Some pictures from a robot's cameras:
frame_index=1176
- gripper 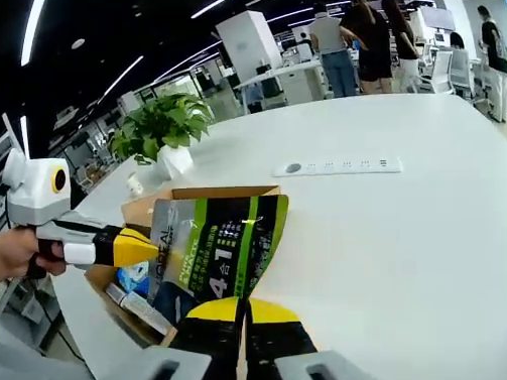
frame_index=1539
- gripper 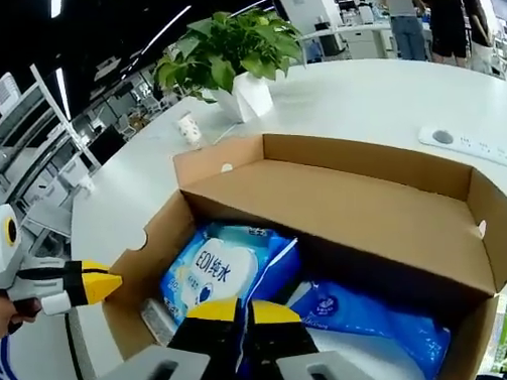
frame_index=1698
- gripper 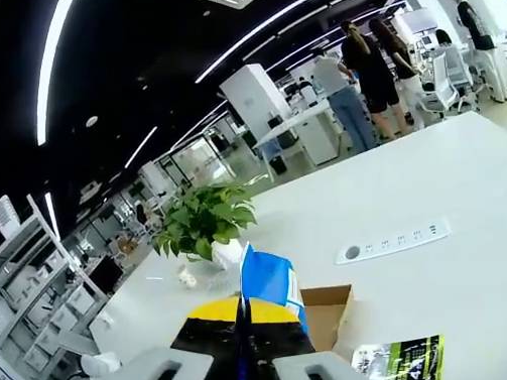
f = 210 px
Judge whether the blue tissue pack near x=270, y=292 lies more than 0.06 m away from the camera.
yes
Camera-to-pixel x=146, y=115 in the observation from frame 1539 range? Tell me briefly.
Estimated at 4.854 m.
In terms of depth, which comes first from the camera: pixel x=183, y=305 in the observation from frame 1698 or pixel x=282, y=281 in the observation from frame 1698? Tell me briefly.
Pixel x=282, y=281 in the observation from frame 1698.
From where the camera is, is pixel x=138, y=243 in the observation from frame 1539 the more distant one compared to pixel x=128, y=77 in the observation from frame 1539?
no
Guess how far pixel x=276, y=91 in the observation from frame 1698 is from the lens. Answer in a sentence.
The depth is 5.199 m.
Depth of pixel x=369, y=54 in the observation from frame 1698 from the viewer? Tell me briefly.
1.699 m, roughly.
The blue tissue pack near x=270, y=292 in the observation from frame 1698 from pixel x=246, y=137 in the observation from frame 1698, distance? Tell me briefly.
Best guess: 5.798 m.
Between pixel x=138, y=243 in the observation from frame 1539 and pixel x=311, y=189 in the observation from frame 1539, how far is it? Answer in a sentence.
They're about 0.323 m apart.
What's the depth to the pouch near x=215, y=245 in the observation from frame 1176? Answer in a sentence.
The depth is 0.137 m.
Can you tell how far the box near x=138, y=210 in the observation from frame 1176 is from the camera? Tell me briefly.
Looks like 0.432 m.
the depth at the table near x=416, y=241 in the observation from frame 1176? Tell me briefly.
Depth: 0.229 m.
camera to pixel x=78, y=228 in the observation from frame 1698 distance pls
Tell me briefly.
4.420 m or so.
